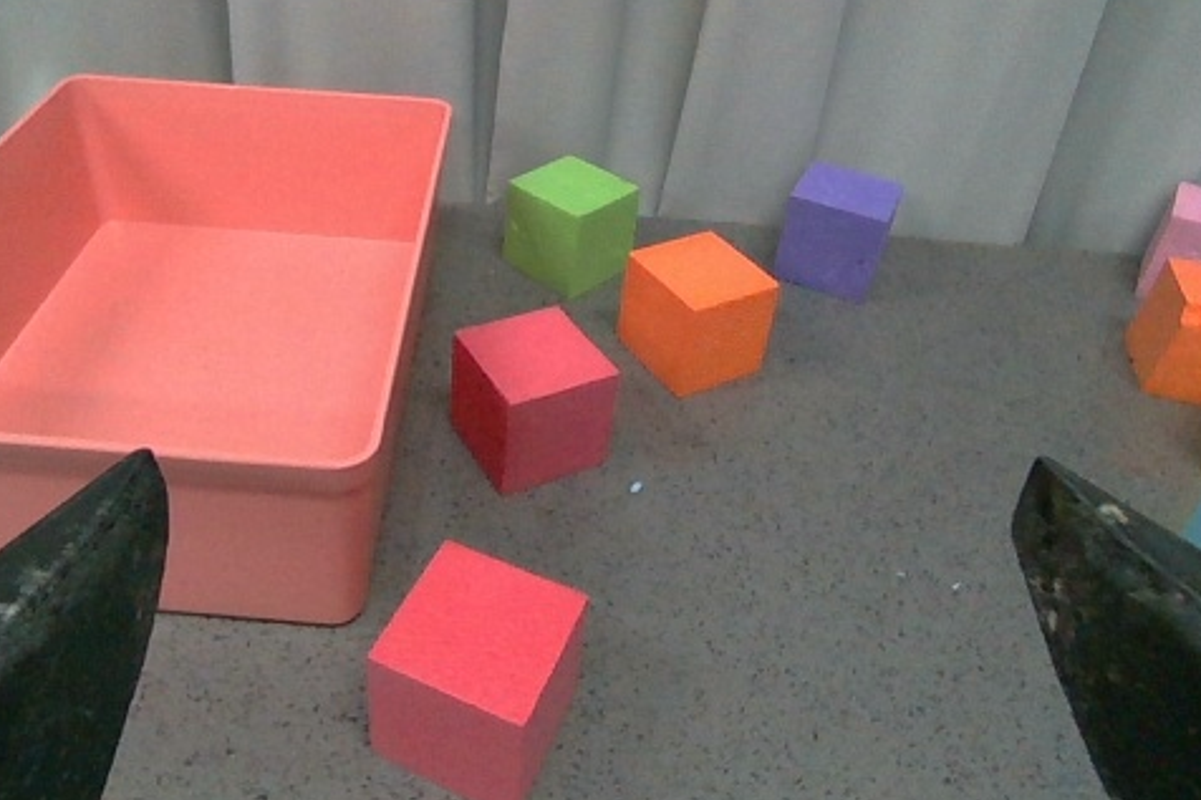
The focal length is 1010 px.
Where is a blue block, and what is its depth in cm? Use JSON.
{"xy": [841, 208], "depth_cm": 63.7}
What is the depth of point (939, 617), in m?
0.443
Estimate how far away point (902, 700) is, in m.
0.407
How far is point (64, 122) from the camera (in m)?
0.627
